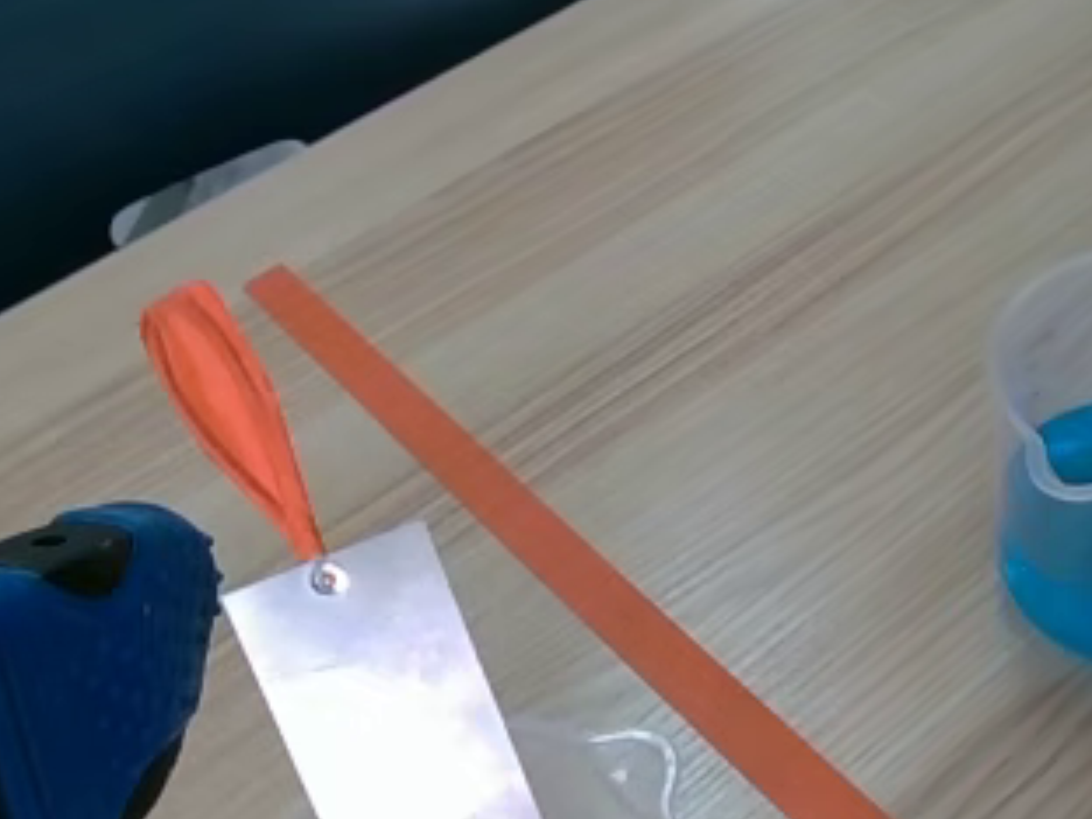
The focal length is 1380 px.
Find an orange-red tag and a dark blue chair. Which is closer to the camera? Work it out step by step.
Orange-red tag: at (218, 397), depth ≈ 26.3 cm
Dark blue chair: at (92, 54), depth ≈ 63.2 cm
Comparison: 26.3 < 63.2
Answer: orange-red tag
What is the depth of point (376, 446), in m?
0.474
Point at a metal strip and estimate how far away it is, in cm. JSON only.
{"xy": [425, 817], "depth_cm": 29.4}
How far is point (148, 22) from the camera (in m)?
0.638
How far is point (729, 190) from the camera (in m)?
0.539
